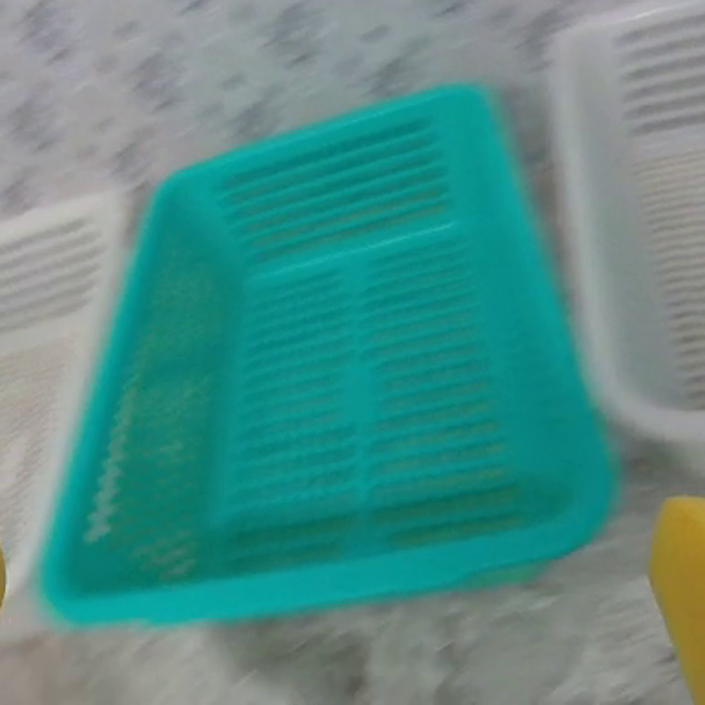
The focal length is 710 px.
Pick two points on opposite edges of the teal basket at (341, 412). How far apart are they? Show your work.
Actual size ≈ 25.9 cm
Opposite edges: (72, 458), (560, 307)
Size in the image = √((560 − 72)² + (458 − 307)²) = 511 px
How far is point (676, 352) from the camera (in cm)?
40.5
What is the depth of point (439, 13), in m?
0.510
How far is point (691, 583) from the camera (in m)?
0.085
